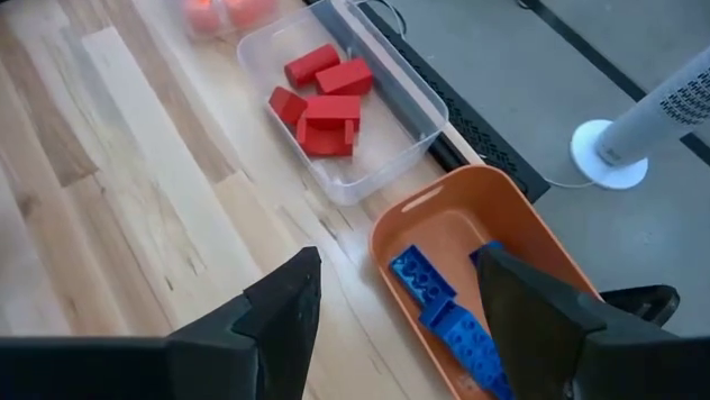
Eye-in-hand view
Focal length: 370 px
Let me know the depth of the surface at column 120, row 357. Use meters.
The depth is 0.036 m.
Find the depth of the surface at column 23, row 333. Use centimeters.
Roughly 34.0 cm from the viewpoint.
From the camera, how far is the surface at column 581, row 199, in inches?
It's 51.1 in away.
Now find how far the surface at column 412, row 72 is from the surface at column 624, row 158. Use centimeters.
approx 127.0 cm
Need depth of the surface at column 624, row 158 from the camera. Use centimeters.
Depth: 126.9 cm.
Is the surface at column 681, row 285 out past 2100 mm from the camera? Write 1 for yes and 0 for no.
0
